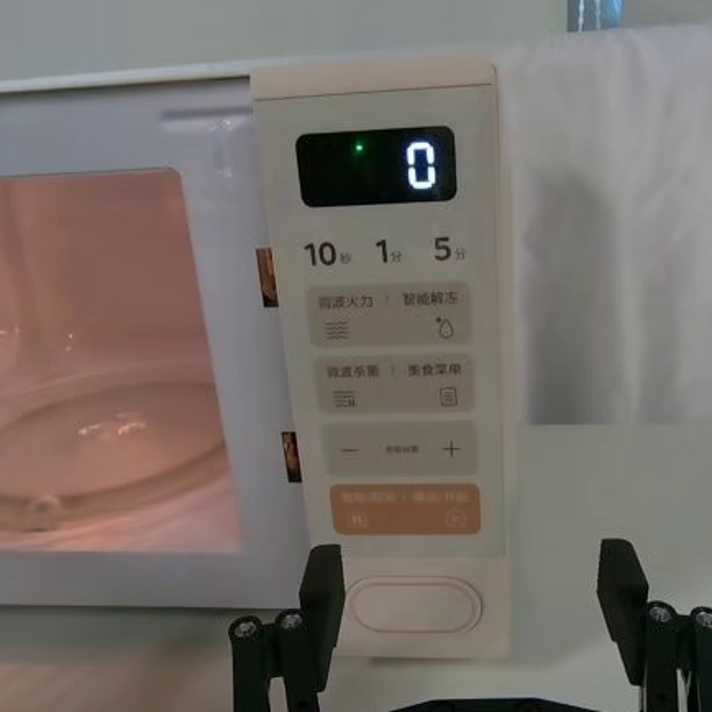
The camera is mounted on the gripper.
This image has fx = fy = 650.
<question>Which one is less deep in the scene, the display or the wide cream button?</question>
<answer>the display</answer>
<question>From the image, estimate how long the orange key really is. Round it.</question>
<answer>6 cm</answer>
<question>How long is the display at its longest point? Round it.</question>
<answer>5 cm</answer>
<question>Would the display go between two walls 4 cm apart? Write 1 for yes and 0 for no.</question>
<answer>1</answer>
